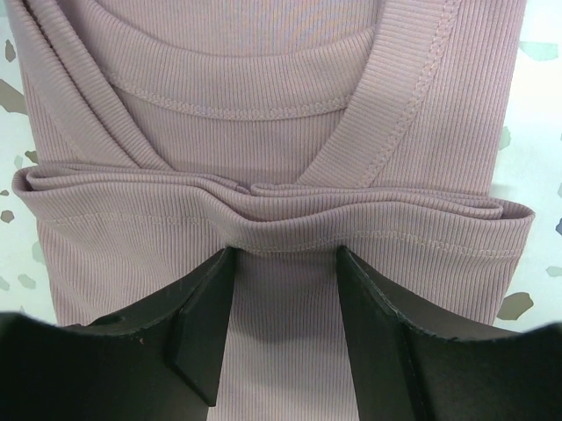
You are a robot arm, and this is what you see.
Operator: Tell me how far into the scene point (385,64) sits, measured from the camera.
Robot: around 12.5 cm
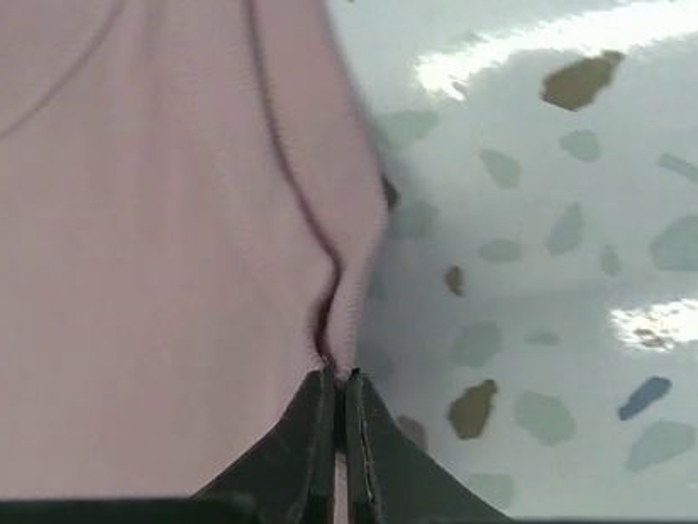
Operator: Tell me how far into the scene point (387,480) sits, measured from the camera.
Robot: around 8.3 cm
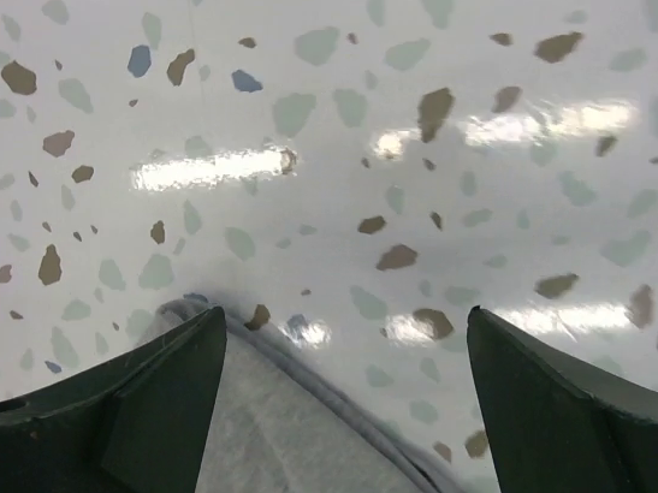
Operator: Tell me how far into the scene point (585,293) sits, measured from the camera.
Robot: around 21.9 cm
